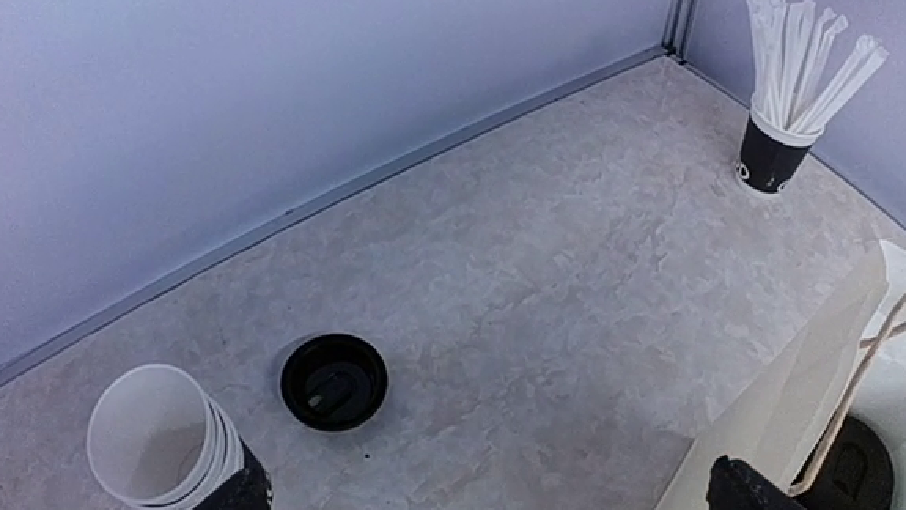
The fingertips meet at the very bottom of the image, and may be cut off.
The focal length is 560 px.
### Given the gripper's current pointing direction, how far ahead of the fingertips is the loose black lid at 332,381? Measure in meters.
approx. 0.29 meters

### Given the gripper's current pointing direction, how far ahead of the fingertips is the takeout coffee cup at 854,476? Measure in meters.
approx. 0.09 meters

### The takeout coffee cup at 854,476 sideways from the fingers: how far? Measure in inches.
right by 8 inches

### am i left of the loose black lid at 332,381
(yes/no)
no

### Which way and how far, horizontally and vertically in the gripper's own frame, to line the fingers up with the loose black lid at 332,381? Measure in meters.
left by 0.13 meters and down by 0.23 meters

